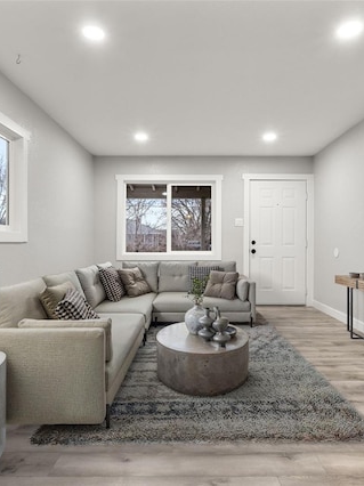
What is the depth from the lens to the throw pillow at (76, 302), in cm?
237.7
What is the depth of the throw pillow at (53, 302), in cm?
235.2
